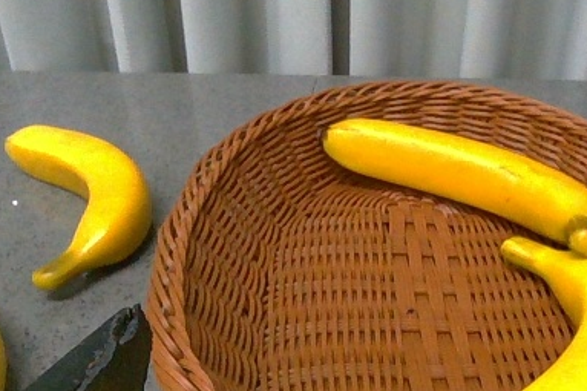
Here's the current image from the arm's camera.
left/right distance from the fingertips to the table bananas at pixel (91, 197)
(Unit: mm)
My estimate is 155mm left.
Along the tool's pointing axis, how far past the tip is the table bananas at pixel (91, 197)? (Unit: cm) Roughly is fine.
I'd say 24cm.
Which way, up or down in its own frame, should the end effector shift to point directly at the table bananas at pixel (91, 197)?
Go down.
